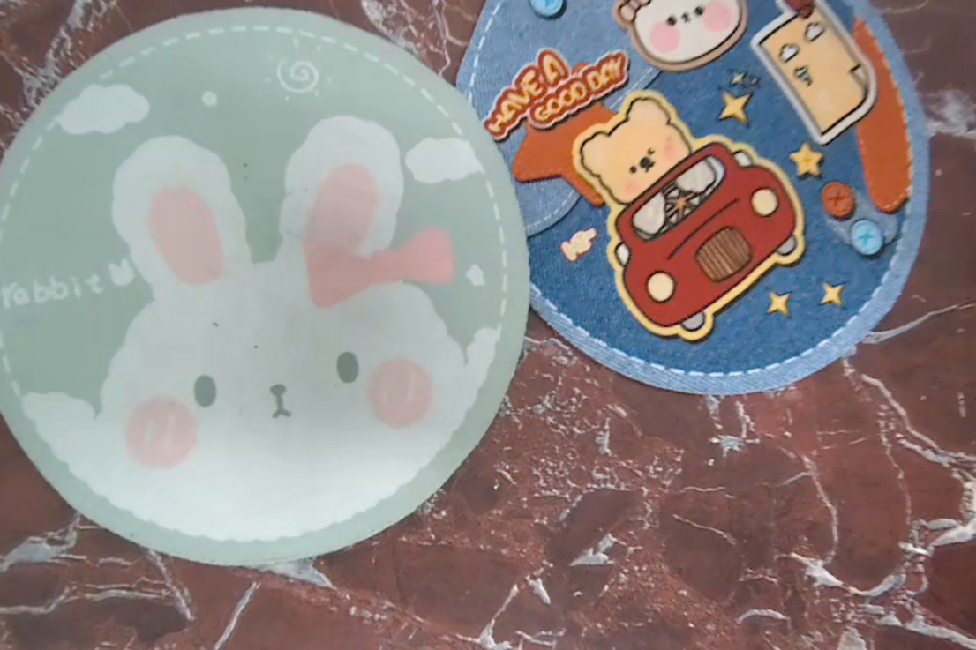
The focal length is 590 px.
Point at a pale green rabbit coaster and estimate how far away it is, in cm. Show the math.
Location: (249, 283)
Opposite edges: (228, 10), (272, 561)
Apparent size = sqrt((272 - 228)^2 + (561 - 10)^2) = 553 px
True size ≈ 17.7 cm
Depth = focal length * true size / apparent size = 590 * 17.7 / 553 = 18.9 cm
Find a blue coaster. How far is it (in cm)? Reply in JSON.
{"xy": [684, 77], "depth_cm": 22.3}
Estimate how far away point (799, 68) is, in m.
0.228
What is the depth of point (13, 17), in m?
0.204
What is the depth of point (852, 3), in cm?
23.4
